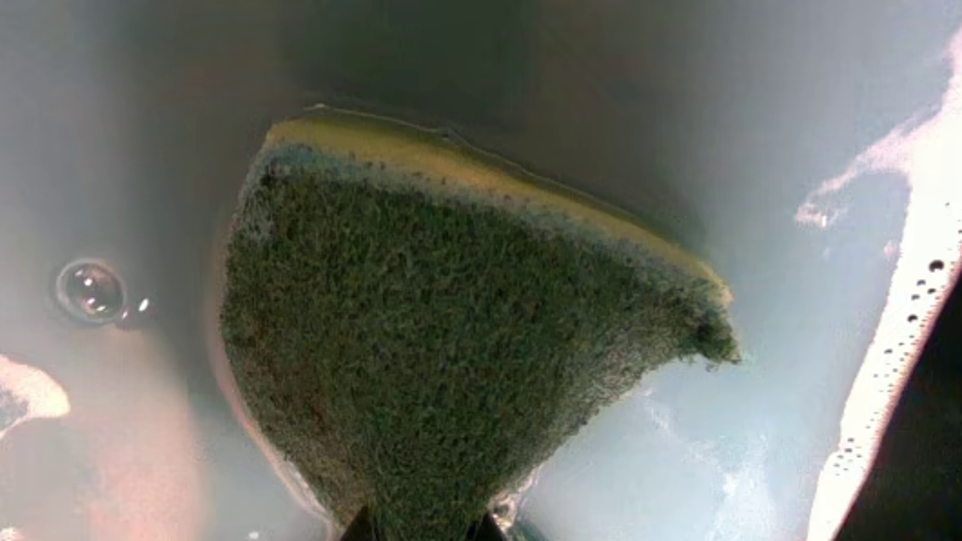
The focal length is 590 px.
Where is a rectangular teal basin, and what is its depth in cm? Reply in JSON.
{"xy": [39, 164], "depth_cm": 7.9}
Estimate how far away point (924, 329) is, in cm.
9.5
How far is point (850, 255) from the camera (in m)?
0.090
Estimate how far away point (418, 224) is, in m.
0.074
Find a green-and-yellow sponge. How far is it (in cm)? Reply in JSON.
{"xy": [438, 345], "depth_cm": 7.7}
